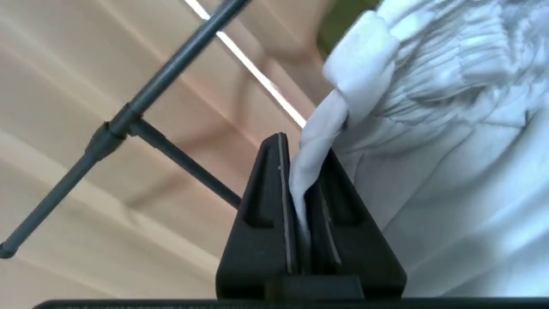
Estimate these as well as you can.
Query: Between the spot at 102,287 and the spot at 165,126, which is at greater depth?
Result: the spot at 102,287
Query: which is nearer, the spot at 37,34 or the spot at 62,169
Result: the spot at 37,34
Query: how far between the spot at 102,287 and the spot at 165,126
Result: about 17.1 in
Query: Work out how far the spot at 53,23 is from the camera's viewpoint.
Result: about 16.1 in
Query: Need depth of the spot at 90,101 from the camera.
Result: about 18.2 in
